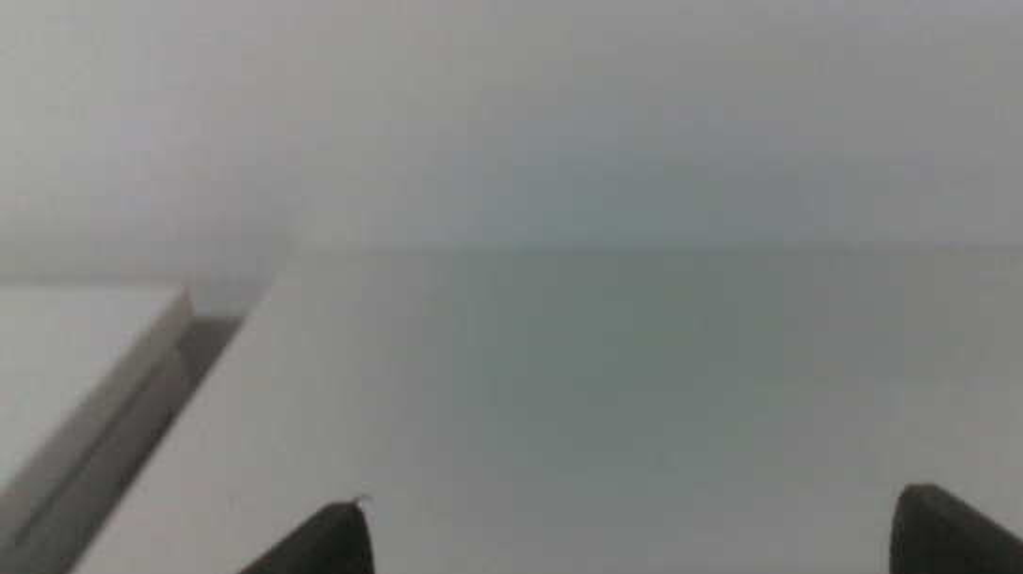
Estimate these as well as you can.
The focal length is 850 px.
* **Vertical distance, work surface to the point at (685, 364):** 0.0 cm
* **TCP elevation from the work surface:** 18.7 cm
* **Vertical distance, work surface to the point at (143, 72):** 12.7 cm
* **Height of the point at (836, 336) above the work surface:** 0.0 cm
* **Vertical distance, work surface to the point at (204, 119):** 9.6 cm
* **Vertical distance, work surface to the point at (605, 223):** 1.9 cm
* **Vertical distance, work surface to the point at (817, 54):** 14.0 cm
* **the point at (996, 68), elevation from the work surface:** 13.0 cm
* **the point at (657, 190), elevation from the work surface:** 4.5 cm
